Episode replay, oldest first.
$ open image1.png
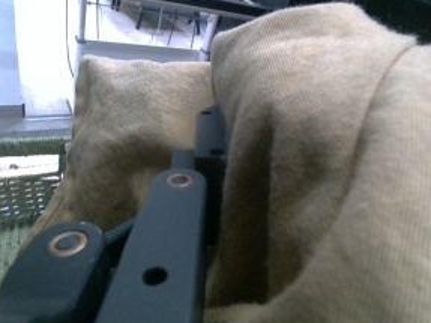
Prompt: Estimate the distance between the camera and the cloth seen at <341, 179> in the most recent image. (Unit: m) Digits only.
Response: 0.058

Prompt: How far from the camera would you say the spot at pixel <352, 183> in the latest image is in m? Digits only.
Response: 0.056

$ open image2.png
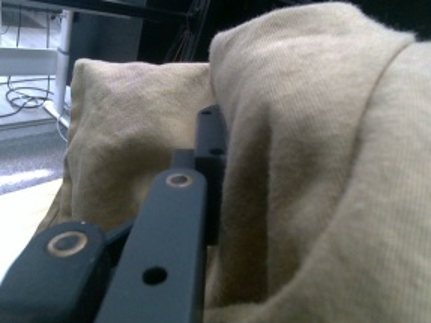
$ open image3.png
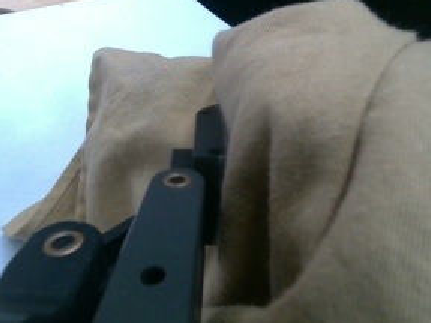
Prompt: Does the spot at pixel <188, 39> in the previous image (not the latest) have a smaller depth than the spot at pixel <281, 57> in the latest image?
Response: no

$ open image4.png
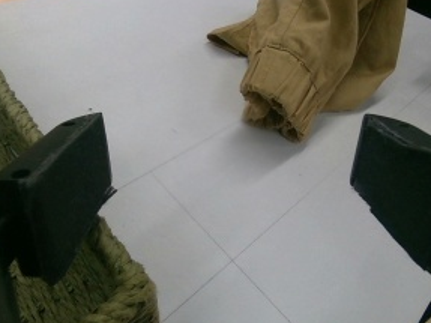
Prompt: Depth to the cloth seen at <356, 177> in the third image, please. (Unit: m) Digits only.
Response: 0.055

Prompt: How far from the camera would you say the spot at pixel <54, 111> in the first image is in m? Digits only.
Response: 1.780

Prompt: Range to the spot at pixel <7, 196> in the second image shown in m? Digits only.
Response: 0.464

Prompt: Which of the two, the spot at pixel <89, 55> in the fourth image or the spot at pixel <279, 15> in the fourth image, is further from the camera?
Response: spot at pixel <89, 55> in the fourth image

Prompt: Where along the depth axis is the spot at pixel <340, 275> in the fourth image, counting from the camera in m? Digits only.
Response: 0.225

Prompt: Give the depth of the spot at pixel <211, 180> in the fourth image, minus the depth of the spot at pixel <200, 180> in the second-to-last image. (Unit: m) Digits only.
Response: 0.174

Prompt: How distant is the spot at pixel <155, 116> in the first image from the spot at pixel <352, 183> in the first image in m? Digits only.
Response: 0.076

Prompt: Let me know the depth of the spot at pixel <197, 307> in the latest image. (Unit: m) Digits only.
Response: 0.194

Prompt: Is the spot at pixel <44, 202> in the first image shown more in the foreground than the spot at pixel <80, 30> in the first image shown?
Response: yes

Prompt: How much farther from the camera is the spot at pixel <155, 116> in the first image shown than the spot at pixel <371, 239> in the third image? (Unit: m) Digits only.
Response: 0.065

